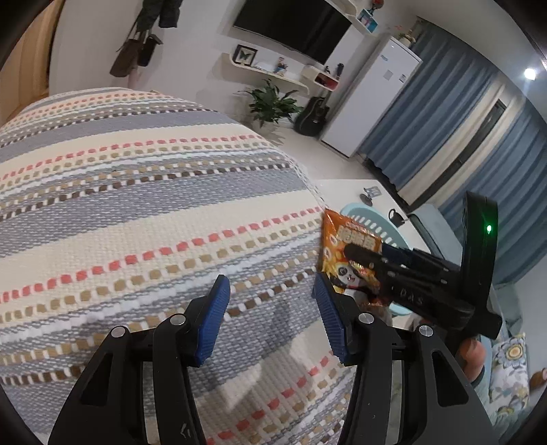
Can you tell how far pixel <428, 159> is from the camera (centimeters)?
Around 198.5 cm.
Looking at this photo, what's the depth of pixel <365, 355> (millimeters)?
Around 59 mm.
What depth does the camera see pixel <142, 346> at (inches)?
Around 2.4 in.
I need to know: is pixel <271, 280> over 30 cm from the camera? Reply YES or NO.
NO.
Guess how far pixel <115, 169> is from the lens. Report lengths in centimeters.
Around 13.4 cm.
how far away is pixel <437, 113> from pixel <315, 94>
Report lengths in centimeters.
Around 157.6 cm.
